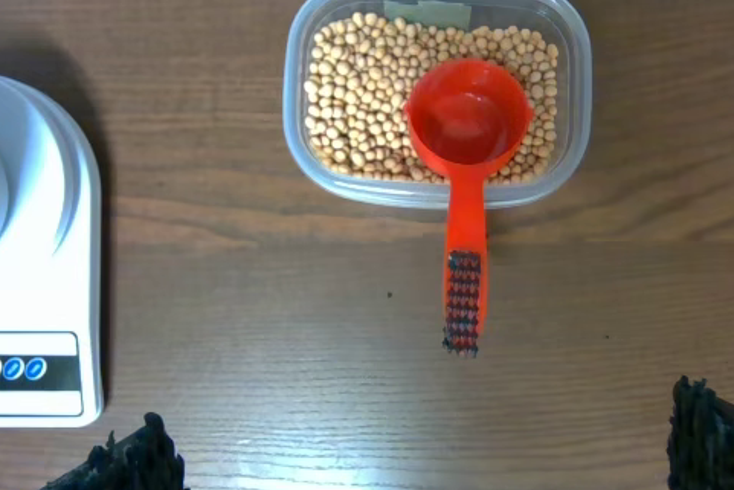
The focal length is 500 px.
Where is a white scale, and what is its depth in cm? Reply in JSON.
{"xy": [11, 371], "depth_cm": 30.9}
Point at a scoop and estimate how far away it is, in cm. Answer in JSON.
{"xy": [469, 112], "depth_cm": 27.2}
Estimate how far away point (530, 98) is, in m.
0.281
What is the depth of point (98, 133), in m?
0.329
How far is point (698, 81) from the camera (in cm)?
32.8
